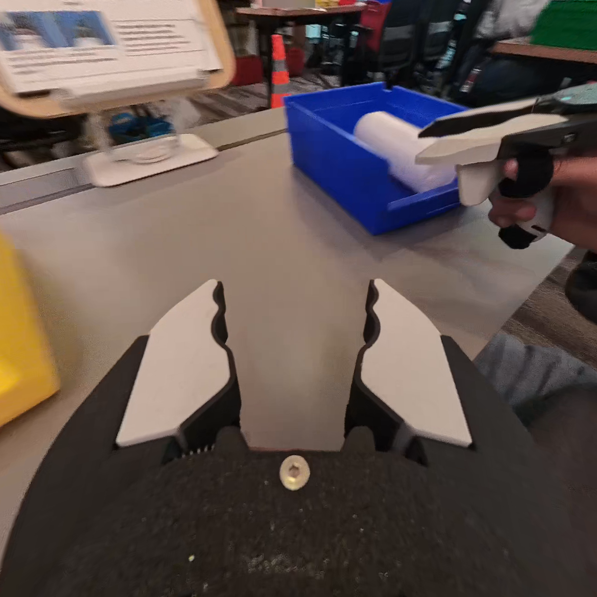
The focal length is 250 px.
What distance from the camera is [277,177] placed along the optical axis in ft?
1.489

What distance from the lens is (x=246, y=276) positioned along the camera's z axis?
296 mm

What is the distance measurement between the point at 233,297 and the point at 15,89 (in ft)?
1.238

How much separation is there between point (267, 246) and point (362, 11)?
3.249 meters

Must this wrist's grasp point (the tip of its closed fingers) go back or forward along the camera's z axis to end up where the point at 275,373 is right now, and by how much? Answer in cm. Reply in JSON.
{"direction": "forward", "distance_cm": 7.7}

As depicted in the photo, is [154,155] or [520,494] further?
[154,155]

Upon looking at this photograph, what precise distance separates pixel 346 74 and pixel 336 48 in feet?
6.313

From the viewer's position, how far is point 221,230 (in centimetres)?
35.4

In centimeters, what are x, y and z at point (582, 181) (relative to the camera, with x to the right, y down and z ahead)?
(21.4, -8.8, 18.9)

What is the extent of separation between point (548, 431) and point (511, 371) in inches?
2.99

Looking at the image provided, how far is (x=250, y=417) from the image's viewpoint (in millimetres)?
198

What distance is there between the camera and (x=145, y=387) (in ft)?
0.229

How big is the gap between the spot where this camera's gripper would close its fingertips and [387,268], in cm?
19.3

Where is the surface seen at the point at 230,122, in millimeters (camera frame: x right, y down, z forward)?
(-177, -456, 648)

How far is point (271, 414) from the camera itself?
7.85 inches

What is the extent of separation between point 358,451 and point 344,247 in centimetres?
29.5

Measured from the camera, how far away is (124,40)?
0.355 meters

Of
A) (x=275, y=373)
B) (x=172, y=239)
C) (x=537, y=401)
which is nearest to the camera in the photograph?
(x=275, y=373)

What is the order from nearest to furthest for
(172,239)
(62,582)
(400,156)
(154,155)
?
(62,582) → (172,239) → (400,156) → (154,155)

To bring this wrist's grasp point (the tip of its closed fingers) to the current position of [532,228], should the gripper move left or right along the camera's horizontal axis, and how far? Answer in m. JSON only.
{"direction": "right", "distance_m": 0.226}

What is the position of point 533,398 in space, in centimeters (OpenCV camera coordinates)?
(25.2, 10.7, 26.9)

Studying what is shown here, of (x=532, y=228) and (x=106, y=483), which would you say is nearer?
(x=106, y=483)

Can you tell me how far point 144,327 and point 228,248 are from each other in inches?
5.45

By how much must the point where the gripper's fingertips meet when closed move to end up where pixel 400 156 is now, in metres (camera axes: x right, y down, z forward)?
(0.153, -0.200, 0.228)

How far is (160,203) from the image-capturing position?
0.401 meters

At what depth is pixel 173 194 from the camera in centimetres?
42.0

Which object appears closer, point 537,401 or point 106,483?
point 106,483
